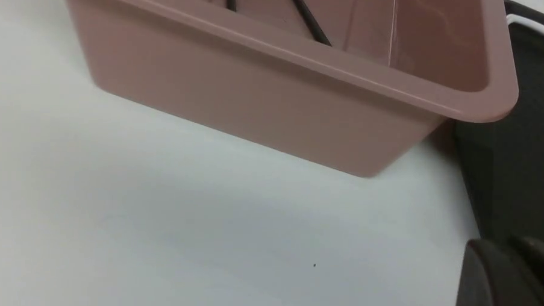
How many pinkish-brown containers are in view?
There is one pinkish-brown container in view.
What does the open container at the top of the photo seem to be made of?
It seems to be made of plastic.
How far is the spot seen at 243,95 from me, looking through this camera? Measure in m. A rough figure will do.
The spot seen at 243,95 sits 0.26 m from the camera.
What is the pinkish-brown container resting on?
It is resting on a white surface.
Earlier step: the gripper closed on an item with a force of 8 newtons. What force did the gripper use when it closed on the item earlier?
It used a force of 8 newtons.
